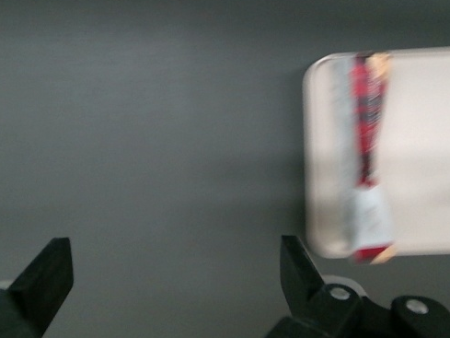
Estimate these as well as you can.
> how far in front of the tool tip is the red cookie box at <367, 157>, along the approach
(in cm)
Approximately 28.7cm
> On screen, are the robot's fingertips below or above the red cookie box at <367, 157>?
Below
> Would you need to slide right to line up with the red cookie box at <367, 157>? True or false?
True
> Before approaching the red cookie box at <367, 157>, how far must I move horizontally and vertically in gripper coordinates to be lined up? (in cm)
22.8cm to the right, then 3.8cm down
